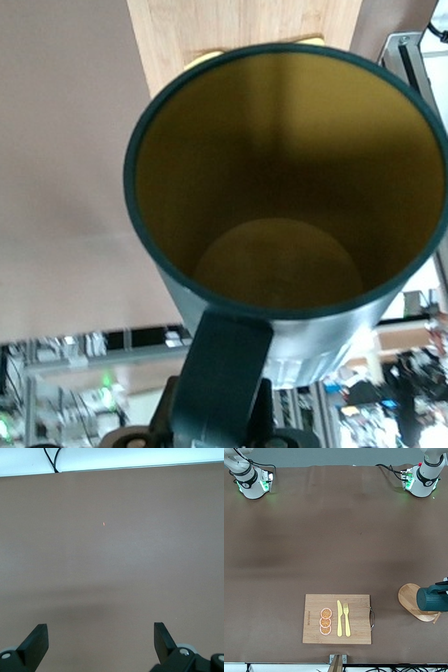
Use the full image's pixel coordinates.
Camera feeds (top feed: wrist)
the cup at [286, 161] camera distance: 19.4 cm
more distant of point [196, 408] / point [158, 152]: Point [158, 152]
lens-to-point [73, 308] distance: 145.1 cm
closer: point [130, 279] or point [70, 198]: Point [70, 198]
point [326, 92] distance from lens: 16.3 cm
